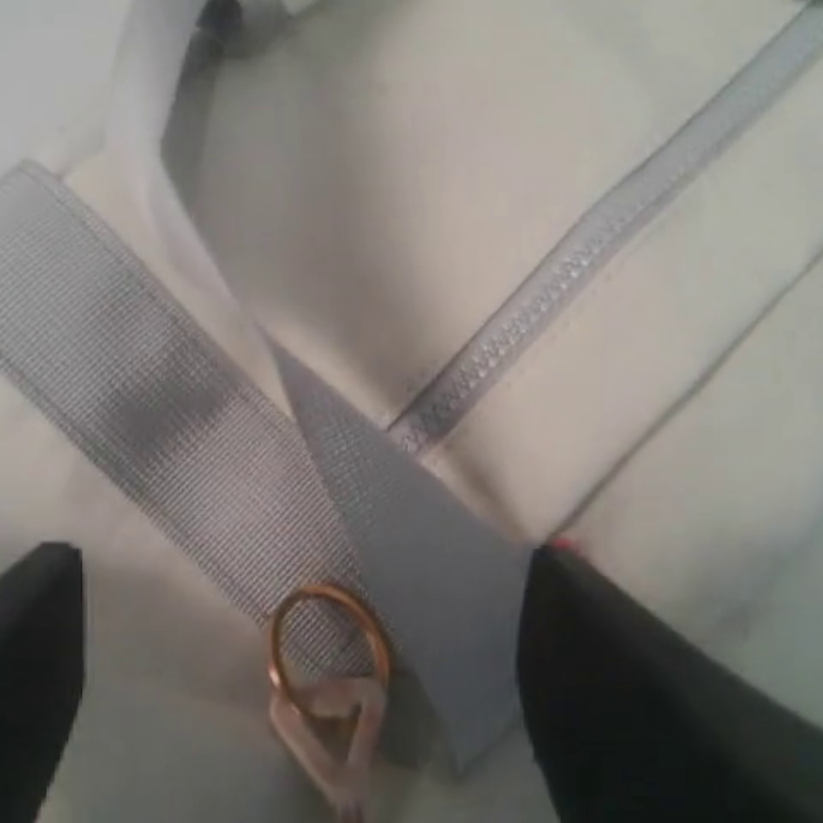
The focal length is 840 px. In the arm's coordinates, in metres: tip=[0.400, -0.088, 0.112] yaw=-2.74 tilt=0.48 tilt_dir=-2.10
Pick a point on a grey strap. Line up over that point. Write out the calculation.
Grey strap: at (131, 403)
Where the gripper would land: (191, 501)
Error right in the image ≈ -0.011 m
Error up in the image ≈ 0.021 m
Image right, in the arm's axes = (cos(yaw), sin(yaw)) = (cos(-2.74), sin(-2.74)) = (-0.920, -0.391)
Image up, in the arm's axes = (-sin(yaw), cos(yaw)) = (0.391, -0.920)
Move = error right × image right + error up × image up = -0.011 × (-0.920, -0.391) + 0.021 × (0.391, -0.920) = (0.018, -0.015) m
Goal = tip + move = (0.400, -0.088) + (0.018, -0.015) = (0.418, -0.103) m
Distance to move = √(0.018² + (-0.015)²) = 0.023 m
Lined up to begin with (within 0.02 m)? 0.023 ≥ 0.02, so no
